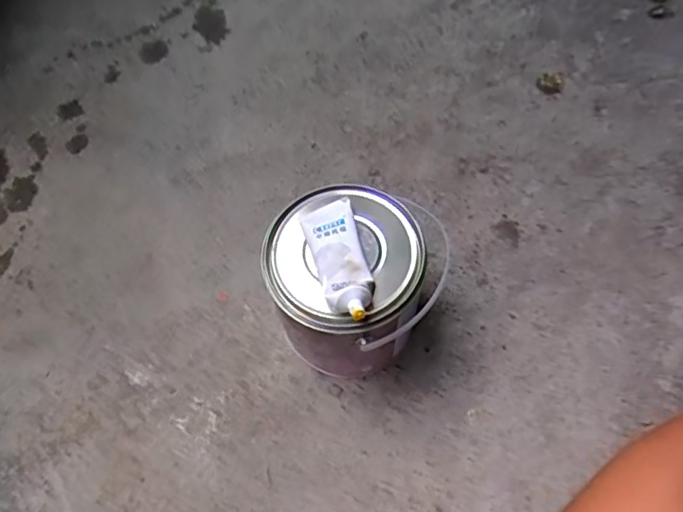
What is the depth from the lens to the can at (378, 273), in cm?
59.0
